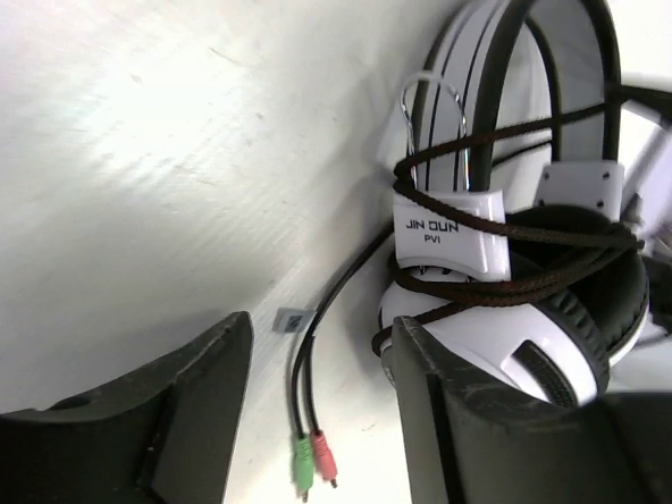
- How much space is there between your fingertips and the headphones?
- 8.2 cm
